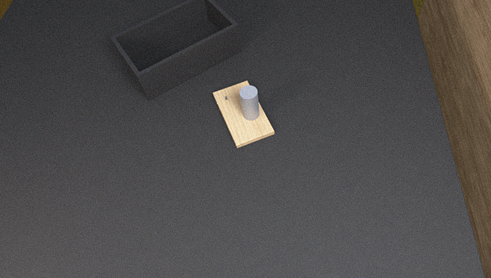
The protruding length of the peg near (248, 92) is 6.6 centimetres.
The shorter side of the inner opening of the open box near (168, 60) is 12.6 centimetres.
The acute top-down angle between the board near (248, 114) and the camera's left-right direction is 69 degrees.
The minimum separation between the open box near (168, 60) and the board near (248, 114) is 7.2 centimetres.
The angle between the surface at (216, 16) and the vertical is 0 degrees.
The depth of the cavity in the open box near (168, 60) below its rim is 6.8 centimetres.
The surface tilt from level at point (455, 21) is 90 degrees.
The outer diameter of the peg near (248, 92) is 3.3 centimetres.
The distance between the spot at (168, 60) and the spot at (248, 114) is 19.7 centimetres.
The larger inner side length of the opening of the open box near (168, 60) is 22.0 centimetres.
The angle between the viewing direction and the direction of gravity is 34 degrees.
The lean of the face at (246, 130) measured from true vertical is 90 degrees.
